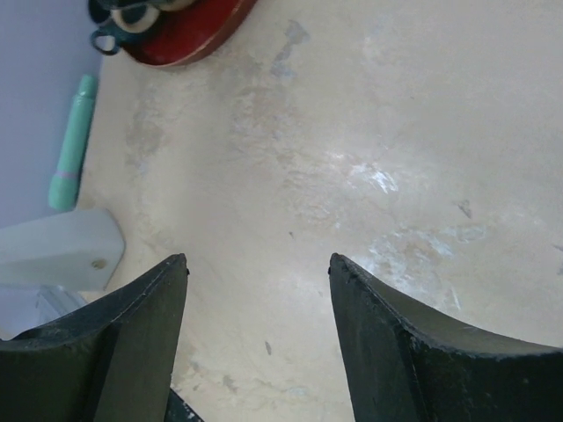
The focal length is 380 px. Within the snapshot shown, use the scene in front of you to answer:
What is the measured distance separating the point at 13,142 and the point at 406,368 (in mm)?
686

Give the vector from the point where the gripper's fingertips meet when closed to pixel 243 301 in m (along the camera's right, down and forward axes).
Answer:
(-0.032, 0.072, 0.274)

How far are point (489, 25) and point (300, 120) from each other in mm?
169

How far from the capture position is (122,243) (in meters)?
0.548

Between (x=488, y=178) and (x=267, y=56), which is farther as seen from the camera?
(x=267, y=56)

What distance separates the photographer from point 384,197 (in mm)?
333

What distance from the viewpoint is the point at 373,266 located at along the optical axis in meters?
0.338

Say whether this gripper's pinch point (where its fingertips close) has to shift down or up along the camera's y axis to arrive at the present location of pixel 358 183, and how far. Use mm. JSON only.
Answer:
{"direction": "up", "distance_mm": 53}

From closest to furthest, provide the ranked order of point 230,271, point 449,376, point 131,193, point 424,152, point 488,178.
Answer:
point 449,376
point 488,178
point 424,152
point 230,271
point 131,193

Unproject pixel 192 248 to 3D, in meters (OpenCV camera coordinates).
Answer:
(-0.111, 0.046, 0.468)

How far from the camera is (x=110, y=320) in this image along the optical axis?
3.08 inches

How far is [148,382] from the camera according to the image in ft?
0.302

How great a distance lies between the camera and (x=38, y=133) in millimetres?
600

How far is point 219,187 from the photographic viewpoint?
0.443 m

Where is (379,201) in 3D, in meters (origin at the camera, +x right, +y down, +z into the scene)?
(0.084, -0.008, 0.335)

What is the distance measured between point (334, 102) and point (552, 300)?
0.230 m

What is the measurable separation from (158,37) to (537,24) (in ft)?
1.369

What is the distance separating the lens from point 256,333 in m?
0.412

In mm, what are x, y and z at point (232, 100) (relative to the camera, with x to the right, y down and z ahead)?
(-56, -124, 430)

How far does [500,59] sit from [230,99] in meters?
0.261

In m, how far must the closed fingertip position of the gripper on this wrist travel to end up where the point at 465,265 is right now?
0.213

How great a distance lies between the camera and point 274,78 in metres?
0.397

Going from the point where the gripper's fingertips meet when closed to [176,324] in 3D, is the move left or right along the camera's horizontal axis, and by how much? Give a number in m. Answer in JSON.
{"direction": "left", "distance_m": 0.025}

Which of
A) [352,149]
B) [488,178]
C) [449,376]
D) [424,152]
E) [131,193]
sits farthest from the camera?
[131,193]

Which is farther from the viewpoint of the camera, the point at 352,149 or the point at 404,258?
the point at 352,149

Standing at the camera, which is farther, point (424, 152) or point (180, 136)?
point (180, 136)

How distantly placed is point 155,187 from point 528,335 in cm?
43.3
